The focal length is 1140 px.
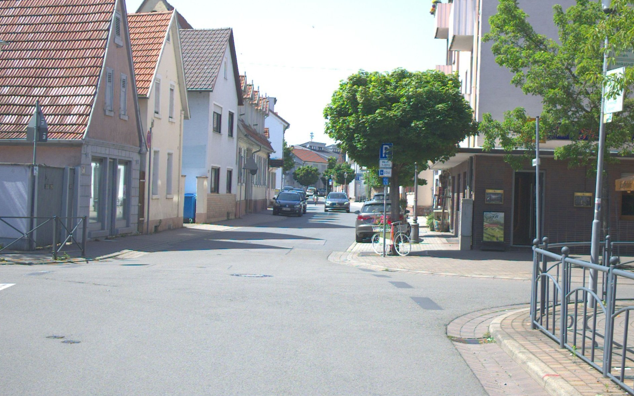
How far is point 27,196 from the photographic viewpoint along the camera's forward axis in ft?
87.2

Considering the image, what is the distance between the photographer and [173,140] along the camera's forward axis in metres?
40.8

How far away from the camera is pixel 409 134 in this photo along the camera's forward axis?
30.0 meters

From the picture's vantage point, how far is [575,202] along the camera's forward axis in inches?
1285

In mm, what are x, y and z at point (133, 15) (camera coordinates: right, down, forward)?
(-5540, -5480, 34475)

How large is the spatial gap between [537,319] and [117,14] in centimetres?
2144

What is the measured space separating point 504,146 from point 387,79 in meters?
4.50

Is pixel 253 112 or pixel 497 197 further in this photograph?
pixel 253 112

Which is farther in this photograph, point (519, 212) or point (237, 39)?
point (237, 39)

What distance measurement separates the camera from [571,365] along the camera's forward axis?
10.4 meters

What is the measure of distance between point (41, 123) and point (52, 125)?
4986 millimetres

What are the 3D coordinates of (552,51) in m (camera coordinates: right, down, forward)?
(5.48, -3.40, 26.58)

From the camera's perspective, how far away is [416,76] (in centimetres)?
3079

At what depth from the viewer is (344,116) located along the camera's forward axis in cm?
3127

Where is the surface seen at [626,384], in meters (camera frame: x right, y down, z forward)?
(2.41, 1.45, 8.90)

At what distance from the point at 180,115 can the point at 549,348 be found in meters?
31.4

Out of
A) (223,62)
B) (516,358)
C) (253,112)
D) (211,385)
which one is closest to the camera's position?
(211,385)

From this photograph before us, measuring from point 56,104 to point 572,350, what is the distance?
22925 mm

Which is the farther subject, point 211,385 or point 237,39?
point 237,39

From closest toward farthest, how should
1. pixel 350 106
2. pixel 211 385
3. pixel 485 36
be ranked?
1. pixel 211 385
2. pixel 350 106
3. pixel 485 36

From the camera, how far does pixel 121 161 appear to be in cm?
3449

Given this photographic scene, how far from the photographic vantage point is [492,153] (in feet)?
107

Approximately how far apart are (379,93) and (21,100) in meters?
10.2
